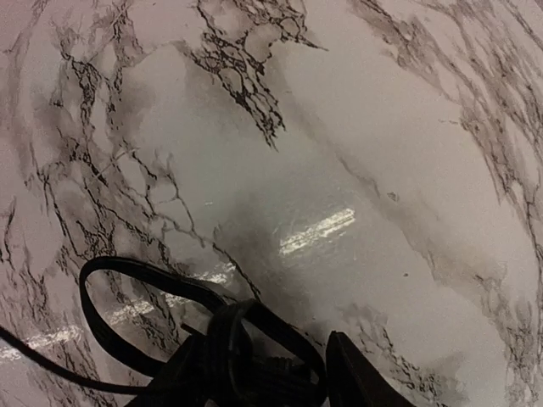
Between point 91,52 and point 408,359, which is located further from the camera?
point 91,52

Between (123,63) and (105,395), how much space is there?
159 millimetres

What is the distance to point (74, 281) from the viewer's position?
107 mm

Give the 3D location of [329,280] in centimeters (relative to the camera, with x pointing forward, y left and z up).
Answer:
(11.0, -2.6, -3.1)

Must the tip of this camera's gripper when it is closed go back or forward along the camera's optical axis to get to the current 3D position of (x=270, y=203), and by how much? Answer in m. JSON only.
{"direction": "forward", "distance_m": 0.021}

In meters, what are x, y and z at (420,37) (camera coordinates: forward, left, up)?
(0.132, -0.089, 0.093)

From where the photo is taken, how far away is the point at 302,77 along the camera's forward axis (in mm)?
124

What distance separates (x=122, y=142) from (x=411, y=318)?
147 mm

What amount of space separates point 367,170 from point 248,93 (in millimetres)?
61

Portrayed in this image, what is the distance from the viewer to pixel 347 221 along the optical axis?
114 mm

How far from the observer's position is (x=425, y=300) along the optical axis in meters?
0.109

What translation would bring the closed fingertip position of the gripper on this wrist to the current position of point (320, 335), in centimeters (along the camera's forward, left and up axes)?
(1.2, -2.1, -0.1)

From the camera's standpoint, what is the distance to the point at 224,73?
0.124 metres

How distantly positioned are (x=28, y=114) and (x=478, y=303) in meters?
0.252

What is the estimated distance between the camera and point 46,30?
130 millimetres

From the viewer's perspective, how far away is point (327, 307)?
10.8 cm

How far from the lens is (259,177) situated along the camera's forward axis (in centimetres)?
11.6

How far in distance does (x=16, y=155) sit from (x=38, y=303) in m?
0.078

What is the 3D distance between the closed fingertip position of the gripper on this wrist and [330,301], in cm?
3.2

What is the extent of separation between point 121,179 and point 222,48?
0.251ft

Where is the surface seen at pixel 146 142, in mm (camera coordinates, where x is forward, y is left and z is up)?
(118, 51, 25)

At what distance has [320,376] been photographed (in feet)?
0.323

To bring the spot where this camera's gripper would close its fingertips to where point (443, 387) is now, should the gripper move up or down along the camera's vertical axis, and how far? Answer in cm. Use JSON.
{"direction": "down", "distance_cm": 3.7}
